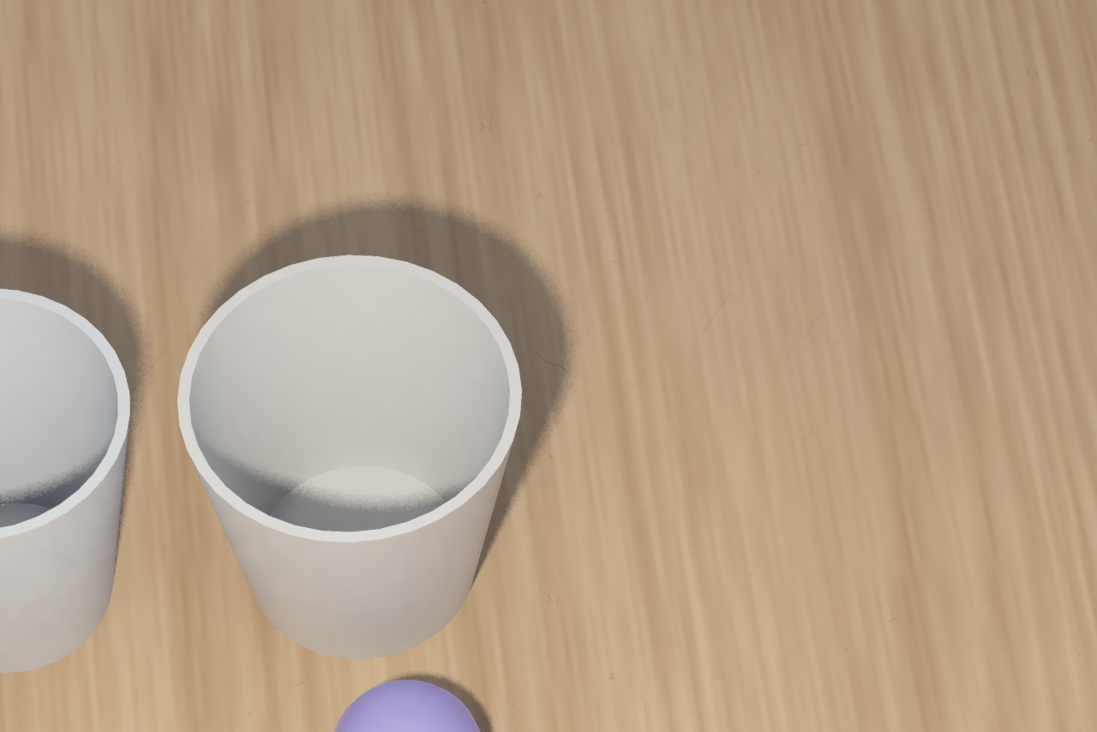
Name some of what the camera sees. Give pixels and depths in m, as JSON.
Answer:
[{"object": "cup", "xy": [352, 446], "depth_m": 1.237}]

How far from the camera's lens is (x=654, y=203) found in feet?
4.254

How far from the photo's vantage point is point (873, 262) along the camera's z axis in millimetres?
1285

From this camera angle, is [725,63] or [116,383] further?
[725,63]

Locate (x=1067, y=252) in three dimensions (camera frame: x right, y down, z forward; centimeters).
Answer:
(14.6, -3.2, 128.7)

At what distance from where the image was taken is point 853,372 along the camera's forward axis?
1264 millimetres

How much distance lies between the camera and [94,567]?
118.4 centimetres

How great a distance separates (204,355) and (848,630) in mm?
189

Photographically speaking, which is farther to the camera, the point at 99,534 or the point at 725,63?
the point at 725,63

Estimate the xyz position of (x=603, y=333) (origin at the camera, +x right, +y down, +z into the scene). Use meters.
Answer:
(0.015, -0.009, 1.272)

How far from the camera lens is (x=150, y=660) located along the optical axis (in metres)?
1.214

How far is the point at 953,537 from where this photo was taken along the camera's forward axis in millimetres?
1234

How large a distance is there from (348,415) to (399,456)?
0.020 metres

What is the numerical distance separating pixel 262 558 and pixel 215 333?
0.195 feet

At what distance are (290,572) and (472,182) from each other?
17.7 cm

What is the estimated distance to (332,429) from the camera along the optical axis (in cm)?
123.1

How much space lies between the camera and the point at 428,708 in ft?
3.810
